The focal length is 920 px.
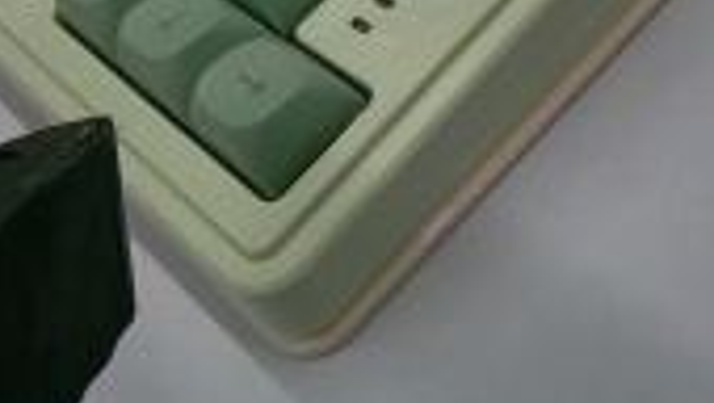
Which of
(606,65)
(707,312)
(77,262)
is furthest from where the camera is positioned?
(606,65)

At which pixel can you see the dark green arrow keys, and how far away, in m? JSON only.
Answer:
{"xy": [212, 14], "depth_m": 0.129}

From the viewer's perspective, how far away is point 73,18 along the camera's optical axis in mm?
143

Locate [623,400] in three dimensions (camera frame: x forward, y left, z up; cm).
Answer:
(11.6, -3.4, -2.5)

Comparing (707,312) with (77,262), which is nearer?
(77,262)

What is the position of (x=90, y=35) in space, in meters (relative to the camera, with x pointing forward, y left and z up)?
(0.141, 0.040, 0.025)

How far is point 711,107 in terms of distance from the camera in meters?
0.132

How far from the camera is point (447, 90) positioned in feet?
0.397

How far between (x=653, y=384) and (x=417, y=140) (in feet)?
0.142

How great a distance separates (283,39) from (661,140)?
0.189ft

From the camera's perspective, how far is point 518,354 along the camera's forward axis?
0.124 meters

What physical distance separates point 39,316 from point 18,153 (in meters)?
0.015

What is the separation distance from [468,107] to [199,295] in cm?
5.0

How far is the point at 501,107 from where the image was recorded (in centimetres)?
12.9

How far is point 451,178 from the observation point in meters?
0.129

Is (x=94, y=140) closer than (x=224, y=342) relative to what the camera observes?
Yes

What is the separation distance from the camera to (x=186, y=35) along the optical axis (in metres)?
0.128

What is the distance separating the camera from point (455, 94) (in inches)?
4.75
